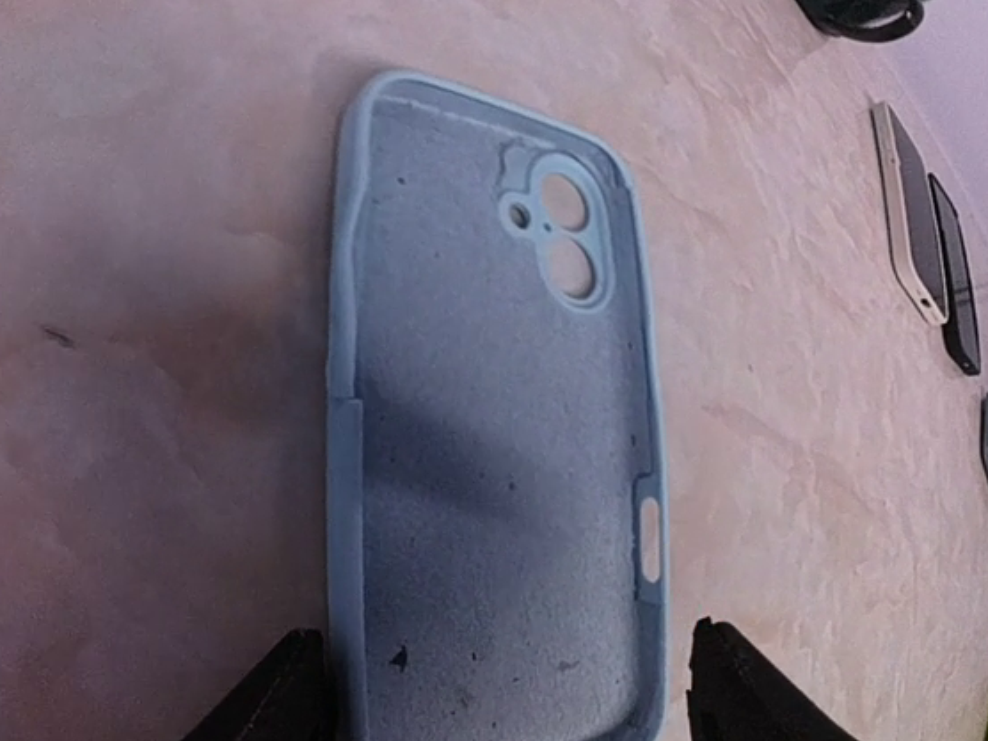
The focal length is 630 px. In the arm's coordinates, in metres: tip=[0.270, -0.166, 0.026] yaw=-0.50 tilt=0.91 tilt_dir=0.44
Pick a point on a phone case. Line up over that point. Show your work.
Phone case: pixel (496, 462)
Where the gripper would land: (444, 639)
Offset right in the picture ≈ 0.012 m
Offset up in the picture ≈ 0.034 m
Picture right, in the arm's axes = (cos(yaw), sin(yaw)) = (cos(-0.50), sin(-0.50)) = (0.878, -0.479)
Picture up, in the arm's axes = (-sin(yaw), cos(yaw)) = (0.479, 0.878)
Move = offset right * picture right + offset up * picture up = 0.012 * (0.878, -0.479) + 0.034 * (0.479, 0.878) = (0.027, 0.024) m
New position = tip + move = (0.270, -0.166) + (0.027, 0.024) = (0.297, -0.142) m
Distance to move = sqrt(0.027^2 + 0.024^2) = 0.036 m
Lined up to begin with (within 0.02 m)? 0.036 >= 0.02, so no
